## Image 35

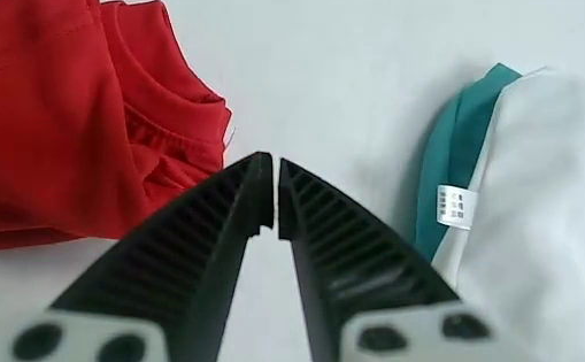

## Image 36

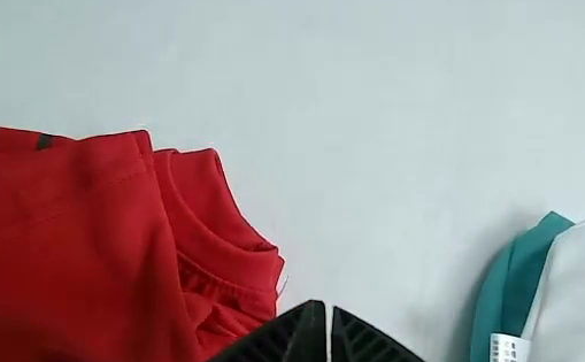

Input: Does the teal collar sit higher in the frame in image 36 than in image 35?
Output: No
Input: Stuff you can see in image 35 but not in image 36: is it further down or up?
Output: Down
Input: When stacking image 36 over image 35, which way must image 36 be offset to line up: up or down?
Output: Up
